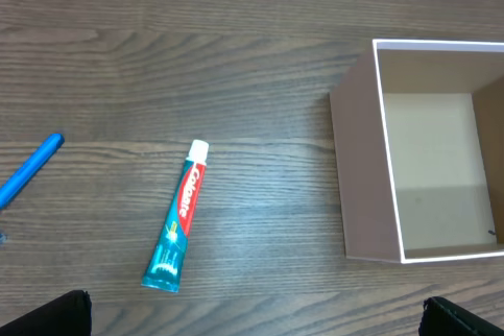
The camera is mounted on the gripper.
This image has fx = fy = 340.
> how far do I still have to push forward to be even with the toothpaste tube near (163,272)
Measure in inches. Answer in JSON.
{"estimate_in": 7}
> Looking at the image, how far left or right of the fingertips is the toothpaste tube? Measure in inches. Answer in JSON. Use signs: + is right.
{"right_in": -3}
